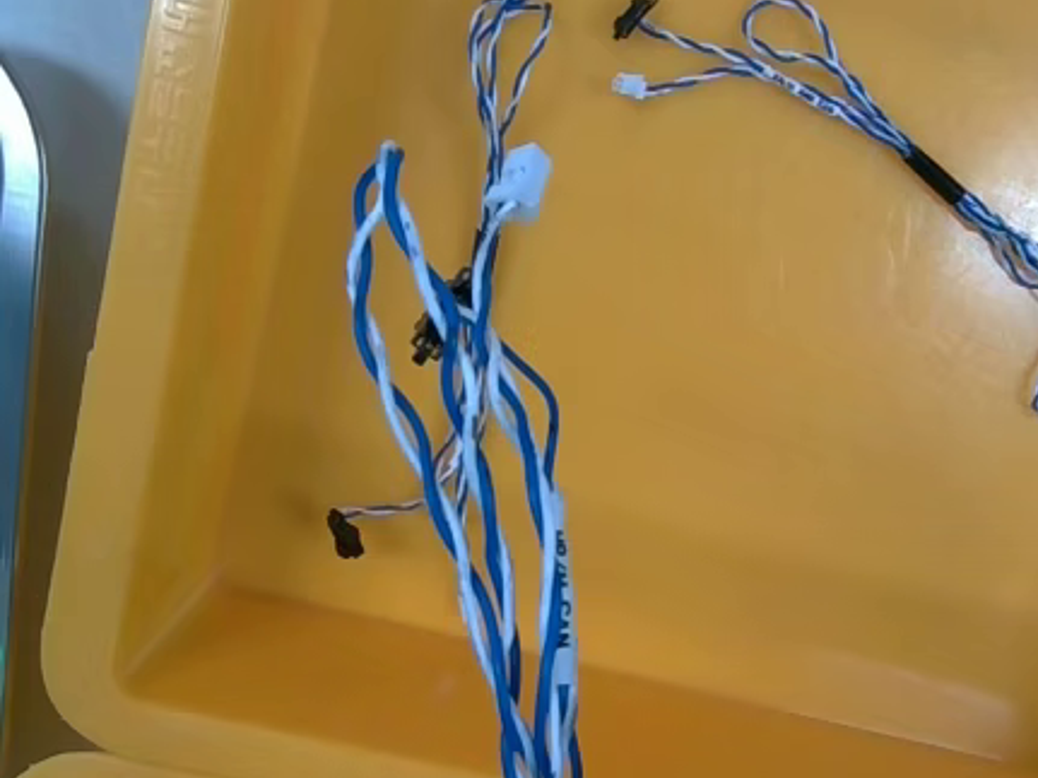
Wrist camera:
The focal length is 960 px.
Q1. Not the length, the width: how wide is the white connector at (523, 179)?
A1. 1.2 centimeters

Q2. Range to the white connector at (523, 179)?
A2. 24.7 centimeters

